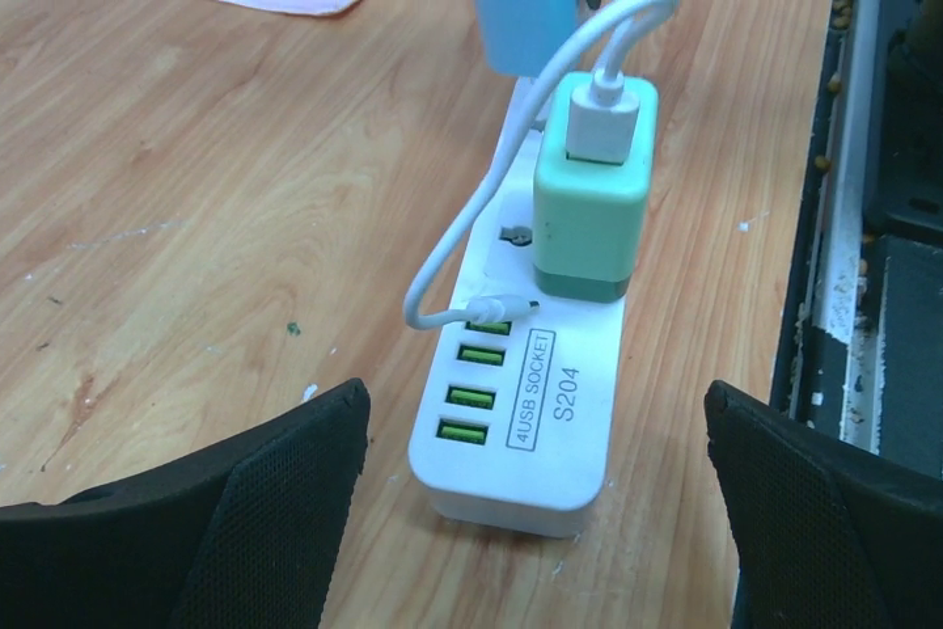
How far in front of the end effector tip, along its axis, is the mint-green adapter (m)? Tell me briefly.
About 0.018 m, forward only.

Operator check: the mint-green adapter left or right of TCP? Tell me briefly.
From what I can see, right.

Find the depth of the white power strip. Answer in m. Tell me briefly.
It's roughly 0.140 m from the lens.

